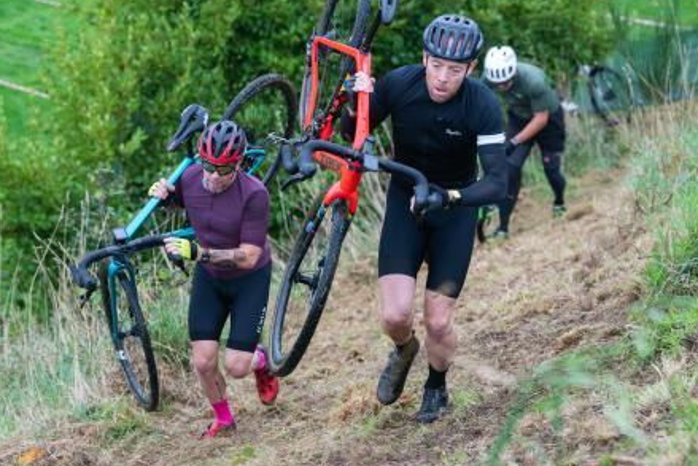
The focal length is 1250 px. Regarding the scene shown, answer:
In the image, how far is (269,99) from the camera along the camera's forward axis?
41.4 feet

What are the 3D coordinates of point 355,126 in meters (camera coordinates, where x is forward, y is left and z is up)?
(6.79, -0.03, 0.58)

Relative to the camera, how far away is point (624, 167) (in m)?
14.2

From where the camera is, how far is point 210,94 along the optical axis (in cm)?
1267

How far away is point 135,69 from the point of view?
12.4 m

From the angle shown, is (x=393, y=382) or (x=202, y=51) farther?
(x=202, y=51)

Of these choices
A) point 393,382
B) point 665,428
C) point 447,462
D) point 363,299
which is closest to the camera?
point 665,428

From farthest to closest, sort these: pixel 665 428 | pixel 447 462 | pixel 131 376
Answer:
pixel 131 376 > pixel 447 462 > pixel 665 428

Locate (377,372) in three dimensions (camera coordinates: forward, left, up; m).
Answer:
(8.70, -0.20, -0.97)

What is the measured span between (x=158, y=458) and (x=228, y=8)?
6.20 meters

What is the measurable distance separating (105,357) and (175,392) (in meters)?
0.66

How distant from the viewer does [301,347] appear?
6.71 meters

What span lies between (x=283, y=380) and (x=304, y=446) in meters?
2.19

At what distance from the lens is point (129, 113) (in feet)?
40.8

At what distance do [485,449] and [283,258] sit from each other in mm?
6656

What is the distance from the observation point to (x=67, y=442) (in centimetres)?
767

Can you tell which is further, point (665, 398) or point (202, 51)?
point (202, 51)

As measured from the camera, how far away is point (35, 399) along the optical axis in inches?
343

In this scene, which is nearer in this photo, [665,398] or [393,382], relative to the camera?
[665,398]

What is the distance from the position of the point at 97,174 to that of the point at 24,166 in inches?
39.3

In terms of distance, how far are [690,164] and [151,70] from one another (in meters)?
5.67

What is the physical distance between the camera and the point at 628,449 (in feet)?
15.8

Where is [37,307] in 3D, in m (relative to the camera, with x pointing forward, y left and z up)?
(11.59, 2.91, -0.70)
